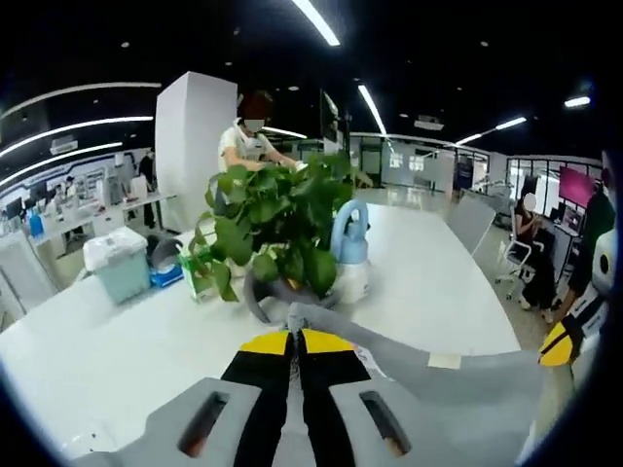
nearer the camera? point (454, 216) or point (333, 201)
Point (333, 201).
By how much does the camera's distance to point (443, 162) exceed its distance to point (291, 278)? (Unit: m)
4.669 meters.
Verify: point (292, 88) has smaller depth from the camera than point (210, 157). Return a boolean.
False
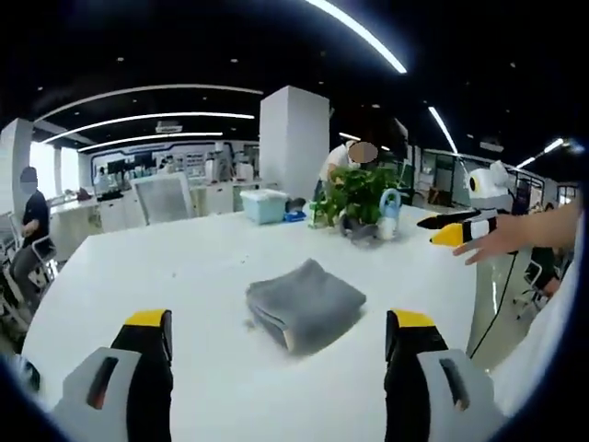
nearer the camera? point (306, 208) or point (332, 261)
Point (332, 261).
By how much does the camera's distance to point (143, 136) exceed its distance to point (179, 332)? (Unit: m)
4.085 meters.
Verify: point (249, 301) has smaller depth from the camera than point (431, 99). Return a boolean.
True
